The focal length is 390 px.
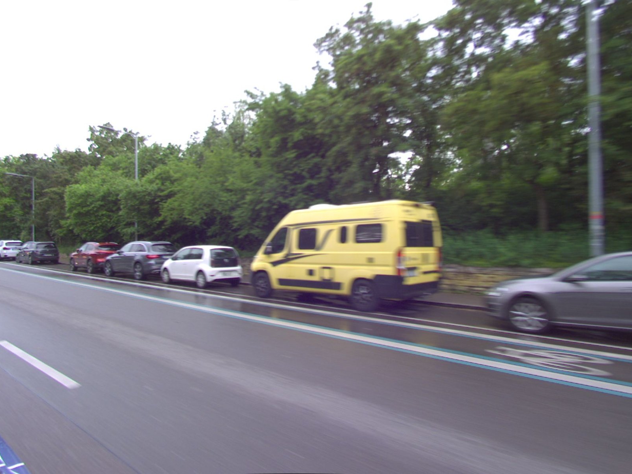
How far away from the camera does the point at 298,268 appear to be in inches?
403

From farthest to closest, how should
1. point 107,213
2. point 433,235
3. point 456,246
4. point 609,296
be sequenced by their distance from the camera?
point 107,213 > point 456,246 > point 433,235 > point 609,296

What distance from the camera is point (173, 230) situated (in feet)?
76.9

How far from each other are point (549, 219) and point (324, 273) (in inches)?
298

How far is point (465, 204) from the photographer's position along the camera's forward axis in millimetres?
14674

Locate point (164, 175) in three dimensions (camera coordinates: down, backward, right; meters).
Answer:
(-3.42, -22.28, -8.72)

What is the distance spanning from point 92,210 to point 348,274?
22.7m

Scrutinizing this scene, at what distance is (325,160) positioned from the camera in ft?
55.4

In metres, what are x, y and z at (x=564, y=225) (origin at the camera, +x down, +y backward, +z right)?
(-0.32, -11.58, 7.05)

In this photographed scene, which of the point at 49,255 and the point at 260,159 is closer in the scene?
the point at 260,159

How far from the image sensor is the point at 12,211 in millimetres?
45892

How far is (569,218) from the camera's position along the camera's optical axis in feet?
39.0

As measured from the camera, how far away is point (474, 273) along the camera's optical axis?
11.5m

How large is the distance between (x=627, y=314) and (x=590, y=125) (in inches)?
242

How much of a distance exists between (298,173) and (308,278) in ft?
23.0

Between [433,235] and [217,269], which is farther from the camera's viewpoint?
[217,269]

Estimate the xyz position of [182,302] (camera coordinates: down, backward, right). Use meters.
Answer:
(2.33, -14.13, -4.86)

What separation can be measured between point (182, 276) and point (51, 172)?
33.1 meters

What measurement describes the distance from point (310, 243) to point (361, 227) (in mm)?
1977

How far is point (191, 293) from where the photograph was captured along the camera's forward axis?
1244 cm

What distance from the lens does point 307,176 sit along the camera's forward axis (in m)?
15.9

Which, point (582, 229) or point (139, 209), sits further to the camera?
point (139, 209)

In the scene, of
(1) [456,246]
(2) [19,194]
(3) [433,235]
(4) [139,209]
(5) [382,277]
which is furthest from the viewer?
(2) [19,194]
